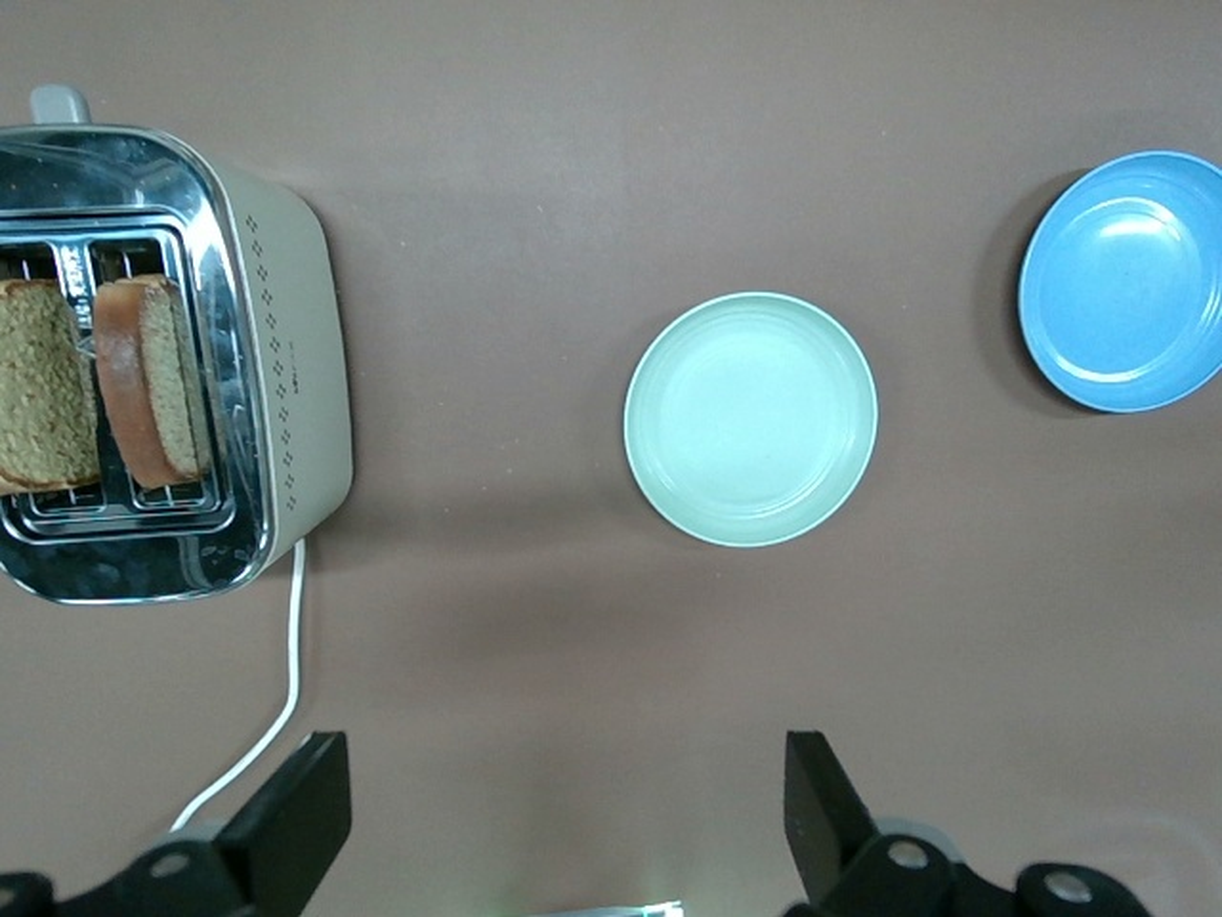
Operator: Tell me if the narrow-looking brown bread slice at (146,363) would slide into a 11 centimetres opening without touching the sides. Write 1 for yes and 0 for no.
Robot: 1
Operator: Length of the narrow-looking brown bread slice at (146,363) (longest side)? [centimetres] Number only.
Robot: 9.9
